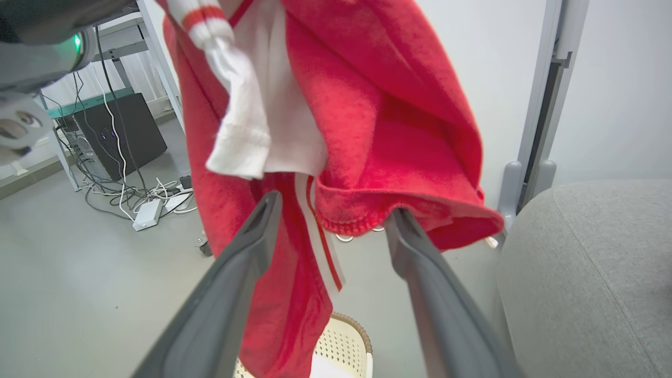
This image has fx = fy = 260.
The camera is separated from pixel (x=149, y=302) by 75.8 centimeters.
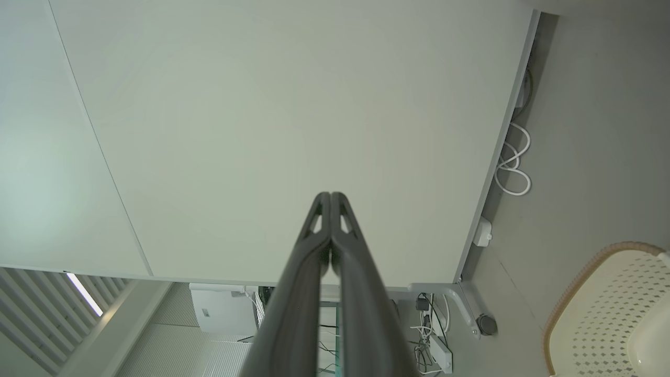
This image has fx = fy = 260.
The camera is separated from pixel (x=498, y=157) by 73.0 centimeters.
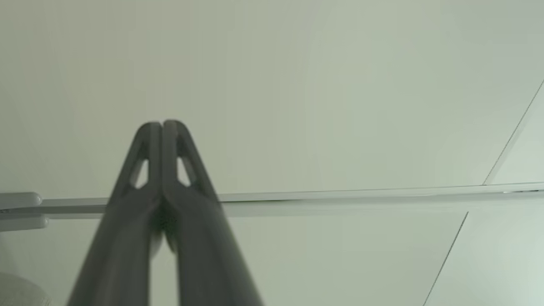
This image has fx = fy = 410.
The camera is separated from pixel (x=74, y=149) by 77.9 centimeters.
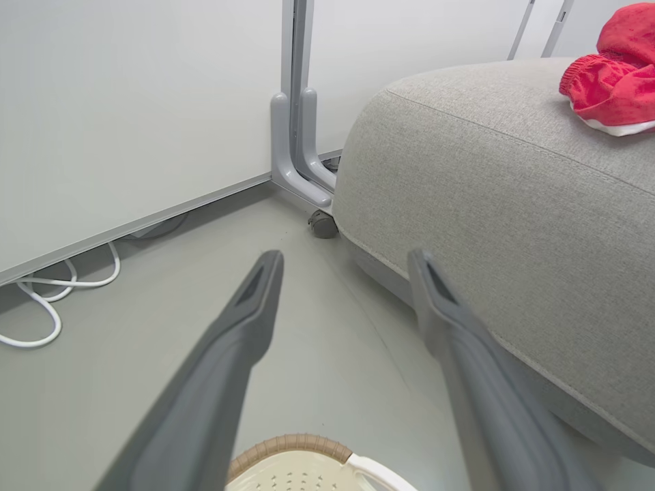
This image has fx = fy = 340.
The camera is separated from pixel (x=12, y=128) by 39.9 centimeters.
